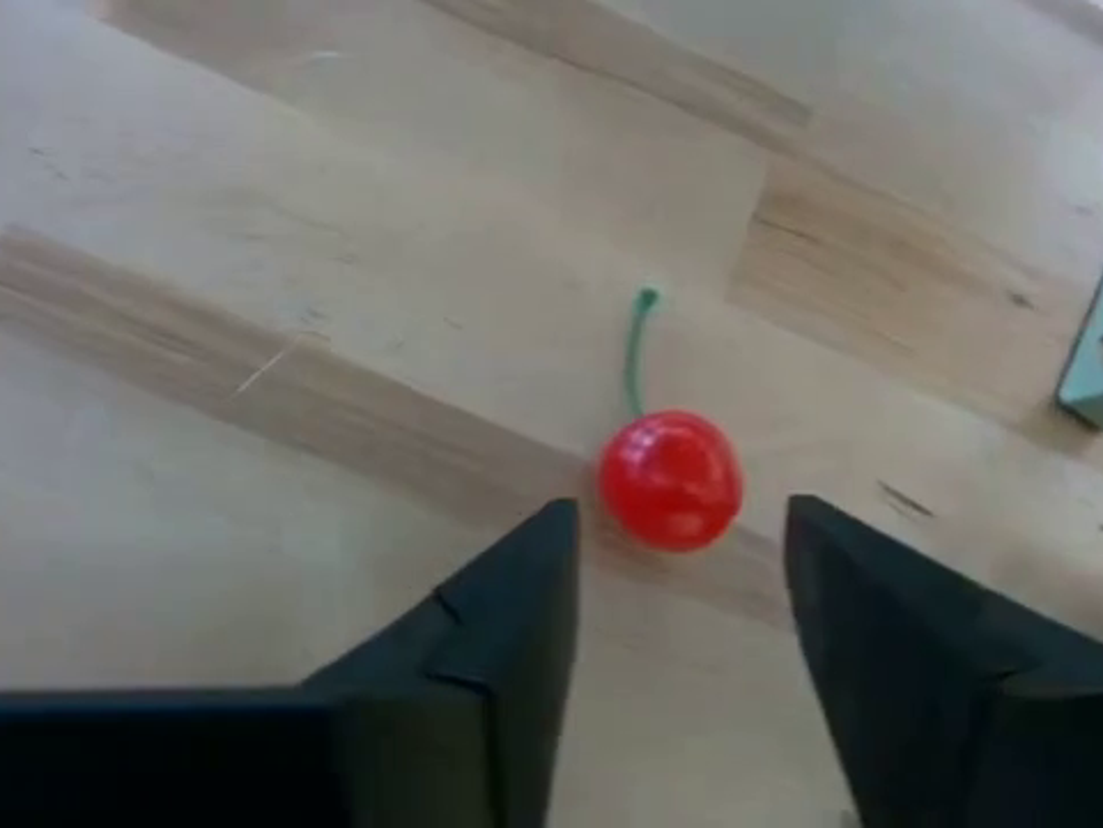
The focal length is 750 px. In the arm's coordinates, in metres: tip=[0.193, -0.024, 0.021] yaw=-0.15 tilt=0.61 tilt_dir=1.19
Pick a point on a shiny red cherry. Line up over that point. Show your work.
Shiny red cherry: pixel (669, 479)
Where the gripper would land: (668, 548)
Offset right in the picture ~ 0.000 m
Offset up in the picture ~ 0.012 m
Picture right, in the arm's axes = (cos(yaw), sin(yaw)) = (cos(-0.15), sin(-0.15)) = (0.989, -0.149)
Picture up, in the arm's axes = (-sin(yaw), cos(yaw)) = (0.149, 0.989)
Move = offset right * picture right + offset up * picture up = 0.000 * (0.989, -0.149) + 0.012 * (0.149, 0.989) = (0.002, 0.012) m
New position = tip + move = (0.193, -0.024) + (0.002, 0.012) = (0.195, -0.012) m
Length of the move = sqrt(0.002**2 + 0.012**2) = 0.012 m
Lined up before moving (within 0.02 m)? 0.012 < 0.02, so yes
